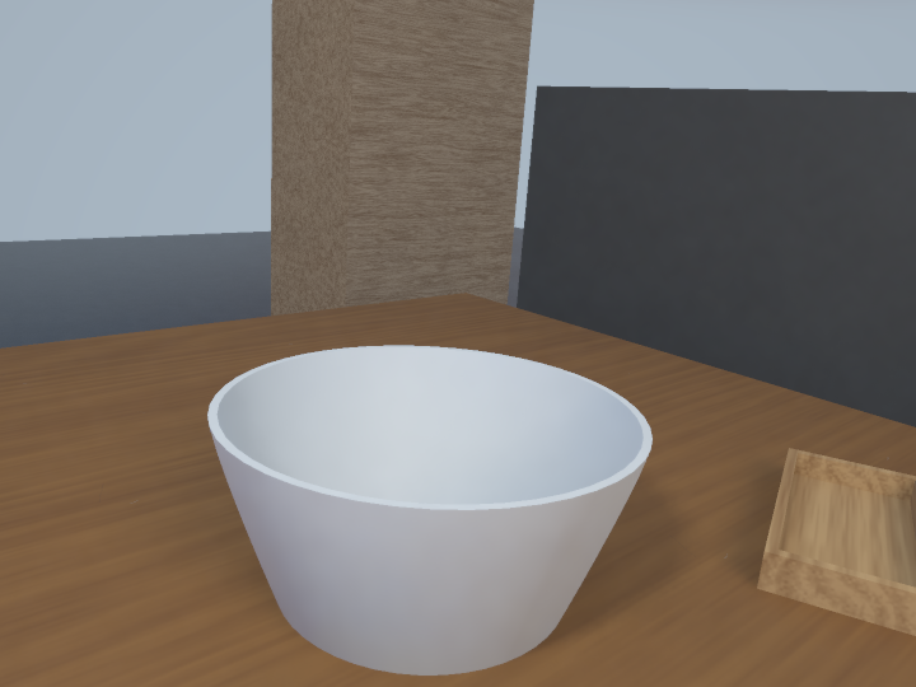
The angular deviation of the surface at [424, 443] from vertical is 19 deg.
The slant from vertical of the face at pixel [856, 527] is 90 deg.
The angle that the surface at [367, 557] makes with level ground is 73 deg.
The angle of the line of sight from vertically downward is 74 deg.
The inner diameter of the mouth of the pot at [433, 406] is 13.6 centimetres.
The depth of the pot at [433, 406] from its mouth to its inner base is 6.1 centimetres.
